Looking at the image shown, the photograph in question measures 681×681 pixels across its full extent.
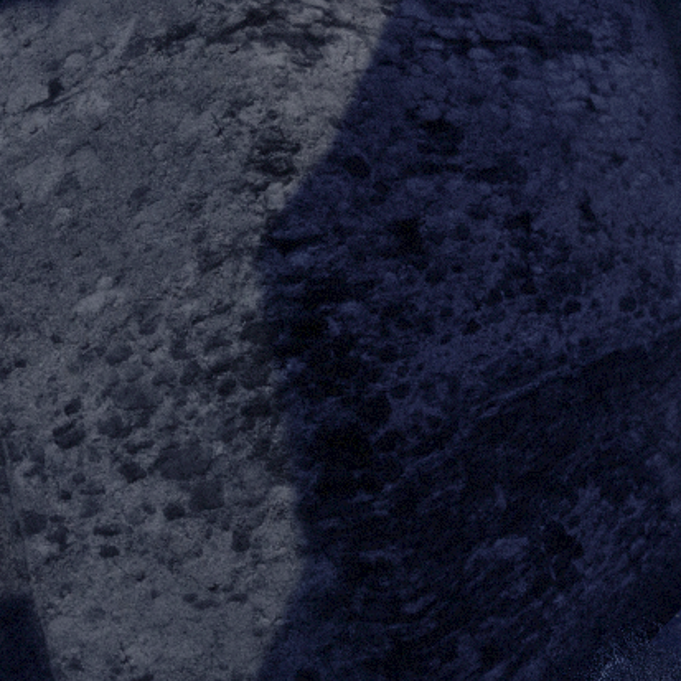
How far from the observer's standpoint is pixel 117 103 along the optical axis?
13.1 ft

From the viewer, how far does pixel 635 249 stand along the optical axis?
18.1 feet

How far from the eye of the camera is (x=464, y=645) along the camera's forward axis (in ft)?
12.8

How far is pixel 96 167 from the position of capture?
406 cm

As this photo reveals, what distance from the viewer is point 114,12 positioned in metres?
3.93

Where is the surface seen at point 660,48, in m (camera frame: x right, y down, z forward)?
(4.18, -3.81, 6.37)

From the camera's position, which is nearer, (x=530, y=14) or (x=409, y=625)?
(x=409, y=625)

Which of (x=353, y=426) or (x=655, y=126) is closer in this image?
(x=353, y=426)

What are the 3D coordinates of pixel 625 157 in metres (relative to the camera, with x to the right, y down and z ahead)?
(3.22, -2.07, 5.64)

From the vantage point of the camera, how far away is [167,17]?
12.6 ft

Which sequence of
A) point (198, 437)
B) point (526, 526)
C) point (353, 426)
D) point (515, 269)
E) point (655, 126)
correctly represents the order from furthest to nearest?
point (655, 126), point (515, 269), point (526, 526), point (198, 437), point (353, 426)

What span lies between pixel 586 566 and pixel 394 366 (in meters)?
2.44

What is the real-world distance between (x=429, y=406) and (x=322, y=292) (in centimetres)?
119

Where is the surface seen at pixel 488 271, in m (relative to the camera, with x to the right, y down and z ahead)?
(1.28, -0.61, 4.46)

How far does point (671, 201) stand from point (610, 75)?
166 cm

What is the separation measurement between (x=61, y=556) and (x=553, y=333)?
174 inches

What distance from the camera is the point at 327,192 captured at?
3.84 m

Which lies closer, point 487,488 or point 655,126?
point 487,488

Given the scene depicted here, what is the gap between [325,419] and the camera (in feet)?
12.5

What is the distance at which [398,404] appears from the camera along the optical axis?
12.8ft

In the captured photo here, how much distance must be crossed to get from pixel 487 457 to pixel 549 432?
0.73m

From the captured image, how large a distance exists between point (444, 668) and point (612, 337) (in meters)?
3.26

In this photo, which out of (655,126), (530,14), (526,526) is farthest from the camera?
(655,126)
